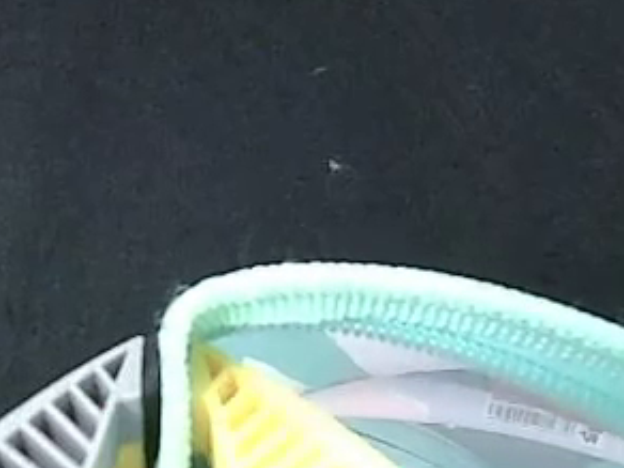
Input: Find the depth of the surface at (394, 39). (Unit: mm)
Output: 317
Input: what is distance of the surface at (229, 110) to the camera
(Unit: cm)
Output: 30
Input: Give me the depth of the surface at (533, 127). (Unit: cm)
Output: 31
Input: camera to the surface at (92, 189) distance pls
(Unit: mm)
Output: 292
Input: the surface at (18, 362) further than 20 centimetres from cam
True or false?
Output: true
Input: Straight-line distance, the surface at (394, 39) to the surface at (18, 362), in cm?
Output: 16
